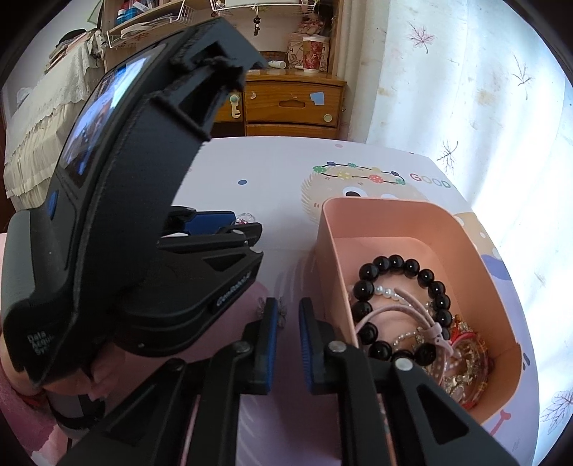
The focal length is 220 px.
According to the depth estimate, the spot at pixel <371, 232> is 189 mm from the camera.
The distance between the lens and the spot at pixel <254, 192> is 234 mm.
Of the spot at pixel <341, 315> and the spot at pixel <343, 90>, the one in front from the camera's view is the spot at pixel <341, 315>.
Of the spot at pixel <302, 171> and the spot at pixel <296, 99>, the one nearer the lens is the spot at pixel <302, 171>.
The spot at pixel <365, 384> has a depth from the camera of 56 mm.
